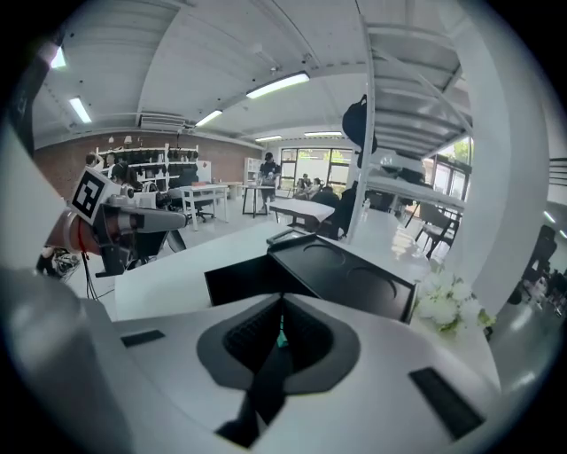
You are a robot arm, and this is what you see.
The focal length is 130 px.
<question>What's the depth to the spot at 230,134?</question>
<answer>4425 millimetres</answer>
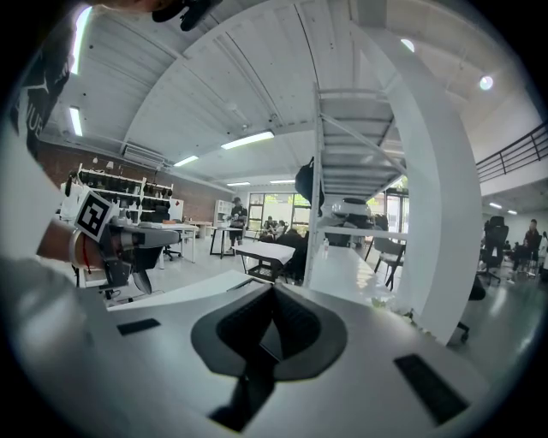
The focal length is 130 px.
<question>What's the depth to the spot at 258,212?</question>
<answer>5248 millimetres</answer>
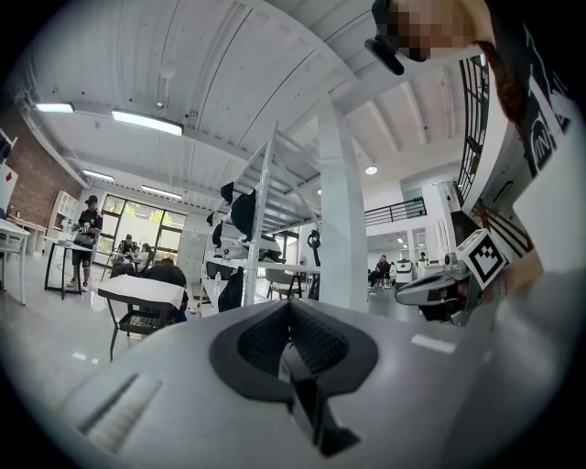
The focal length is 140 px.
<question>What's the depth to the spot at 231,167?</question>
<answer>2767 millimetres</answer>
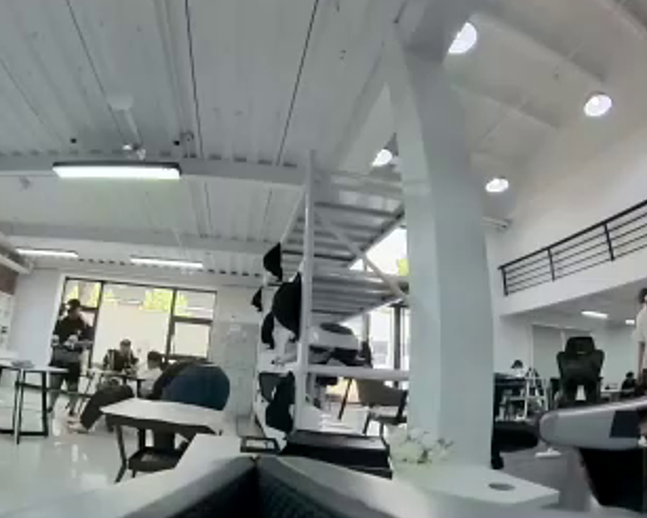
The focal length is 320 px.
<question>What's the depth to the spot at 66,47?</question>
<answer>1584 millimetres</answer>
